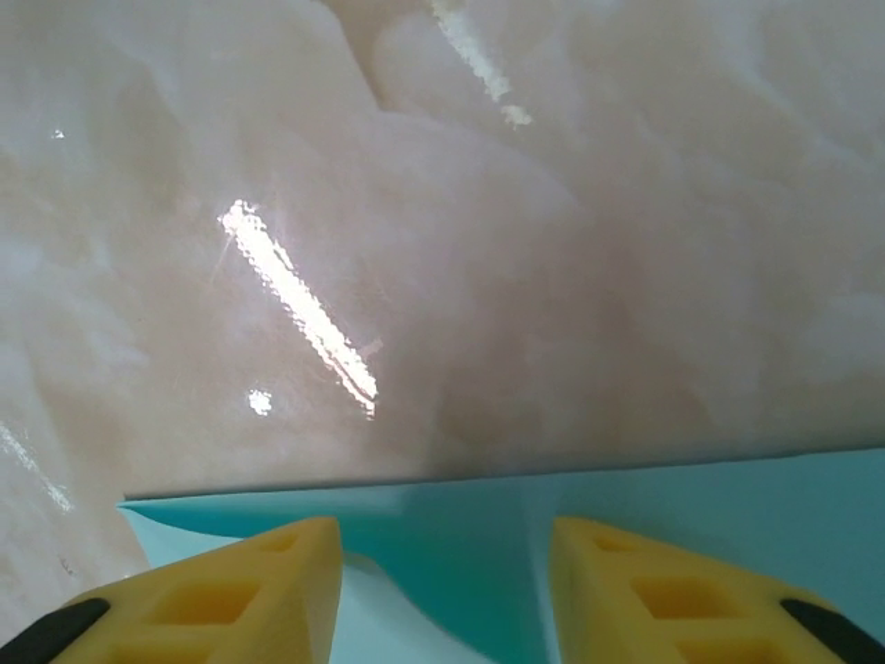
1. Tell me the sideways distance I'd have to cover to line up with the paper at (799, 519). [centimeters] Round it. Format: JSON Positive means left.
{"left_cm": -6}
